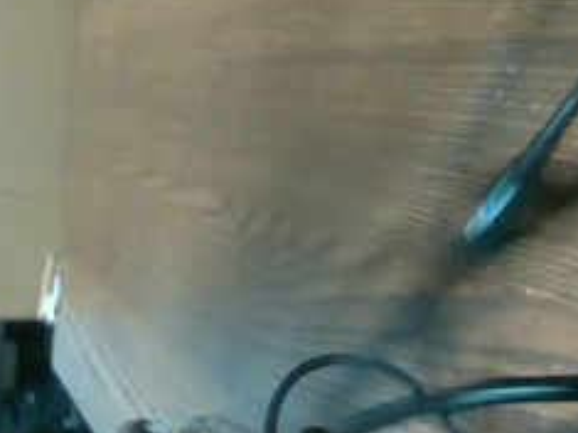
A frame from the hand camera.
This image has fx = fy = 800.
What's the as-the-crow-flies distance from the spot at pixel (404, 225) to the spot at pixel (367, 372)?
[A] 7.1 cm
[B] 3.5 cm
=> A
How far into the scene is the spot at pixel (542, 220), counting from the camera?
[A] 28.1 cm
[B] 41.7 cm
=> A
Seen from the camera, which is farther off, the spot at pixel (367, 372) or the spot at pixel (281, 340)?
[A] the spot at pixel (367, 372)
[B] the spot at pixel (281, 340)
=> B
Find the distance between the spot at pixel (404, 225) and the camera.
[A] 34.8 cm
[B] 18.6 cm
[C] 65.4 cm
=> A
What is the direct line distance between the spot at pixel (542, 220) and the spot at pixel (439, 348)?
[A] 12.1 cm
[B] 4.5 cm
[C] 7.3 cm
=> C
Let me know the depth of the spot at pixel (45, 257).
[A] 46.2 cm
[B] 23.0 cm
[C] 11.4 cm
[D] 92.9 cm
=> D
